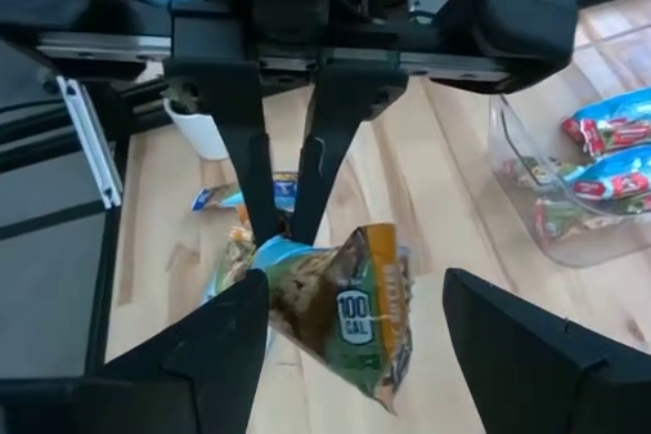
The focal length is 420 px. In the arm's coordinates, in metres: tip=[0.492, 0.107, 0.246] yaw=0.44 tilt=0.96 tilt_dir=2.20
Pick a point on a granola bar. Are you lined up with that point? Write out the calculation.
Granola bar: at (335, 314)
Going straight down, the gripper lands at: (367, 293)
Gap right in the picture ≈ -0.008 m
Gap up in the picture ≈ -0.007 m
Picture right, in the arm's axes = (cos(yaw), sin(yaw)) = (cos(0.44), sin(0.44)) = (0.905, 0.426)
Picture up, in the arm's axes = (-sin(yaw), cos(yaw)) = (-0.426, 0.905)
Move = gap right × picture right + gap up × picture up = -0.008 × (0.905, 0.426) + (-0.007) × (-0.426, 0.905) = (-0.004, -0.010) m
Goal = tip + move = (0.492, 0.107) + (-0.004, -0.010) = (0.488, 0.097) m
Distance to move = √((-0.004)² + (-0.010)²) = 0.011 m
Lined up (within 0.02 m)? 0.011 < 0.02, so yes
